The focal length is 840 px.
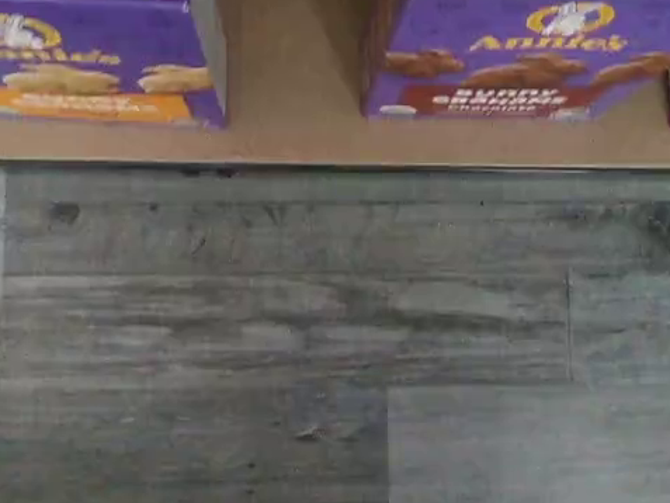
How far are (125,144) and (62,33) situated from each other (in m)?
0.170

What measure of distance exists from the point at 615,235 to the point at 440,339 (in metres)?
0.141

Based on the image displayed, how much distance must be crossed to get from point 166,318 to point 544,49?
11.96 inches

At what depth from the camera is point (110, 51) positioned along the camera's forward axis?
1.142 feet

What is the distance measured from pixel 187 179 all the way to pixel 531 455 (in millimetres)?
292

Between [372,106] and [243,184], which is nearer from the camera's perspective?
[372,106]

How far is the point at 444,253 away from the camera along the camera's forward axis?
0.570m

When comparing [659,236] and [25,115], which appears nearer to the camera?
[25,115]

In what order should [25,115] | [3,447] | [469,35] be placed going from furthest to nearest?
[3,447] > [25,115] > [469,35]

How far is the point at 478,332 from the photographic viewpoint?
567 millimetres

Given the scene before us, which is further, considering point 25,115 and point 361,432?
point 361,432

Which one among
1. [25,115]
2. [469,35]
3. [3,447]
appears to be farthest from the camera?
[3,447]

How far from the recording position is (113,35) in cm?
32.9

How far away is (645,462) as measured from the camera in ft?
1.860

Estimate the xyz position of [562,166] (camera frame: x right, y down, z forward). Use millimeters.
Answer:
(139, -52, 514)

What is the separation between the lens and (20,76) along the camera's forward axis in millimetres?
384

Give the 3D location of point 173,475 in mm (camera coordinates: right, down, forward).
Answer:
(-103, 143, 548)

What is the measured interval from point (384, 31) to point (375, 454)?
29.1 cm

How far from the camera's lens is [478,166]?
20.13 inches

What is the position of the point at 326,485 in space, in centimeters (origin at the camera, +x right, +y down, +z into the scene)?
(-0.5, 15.1, 55.3)

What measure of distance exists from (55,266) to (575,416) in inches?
14.01

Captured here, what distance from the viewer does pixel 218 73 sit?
0.433 metres

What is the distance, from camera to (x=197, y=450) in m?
0.550
